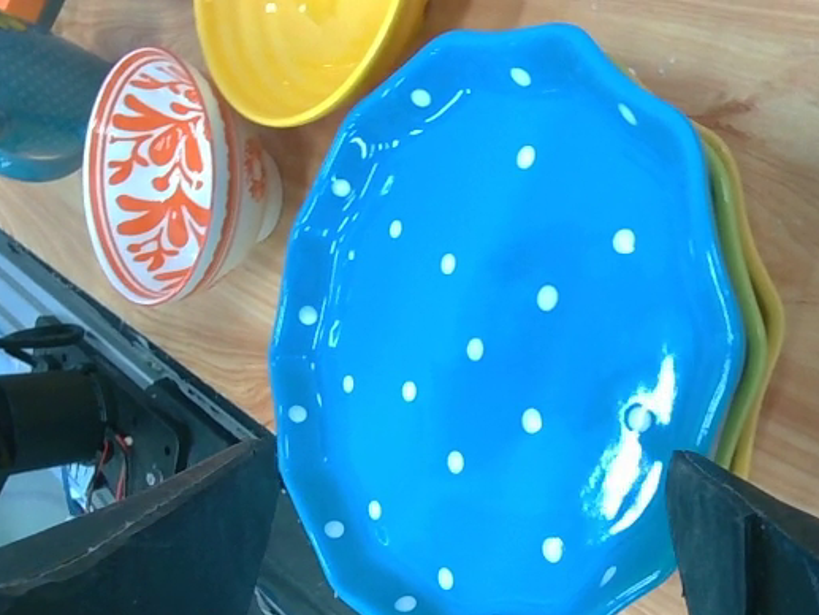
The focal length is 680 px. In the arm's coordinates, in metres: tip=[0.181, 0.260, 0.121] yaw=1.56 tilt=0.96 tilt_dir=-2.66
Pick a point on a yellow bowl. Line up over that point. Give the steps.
Yellow bowl: at (293, 51)
Going straight down, the gripper lands at: (580, 428)
Offset right in the image ≈ -0.149 m
Offset up in the image ≈ 0.146 m
Image right, in the arm's axes = (cos(yaw), sin(yaw)) = (cos(1.56), sin(1.56)) = (0.011, 1.000)
Image up, in the arm's axes = (-sin(yaw), cos(yaw)) = (-1.000, 0.011)
Move = offset right × image right + offset up × image up = -0.149 × (0.011, 1.000) + 0.146 × (-1.000, 0.011) = (-0.148, -0.147) m
New position = tip + move = (0.181, 0.260) + (-0.148, -0.147) = (0.033, 0.113) m
Distance to move = √((-0.148)² + (-0.147)²) = 0.209 m
Lined up already (within 0.02 m)? 0.209 ≥ 0.02, so no
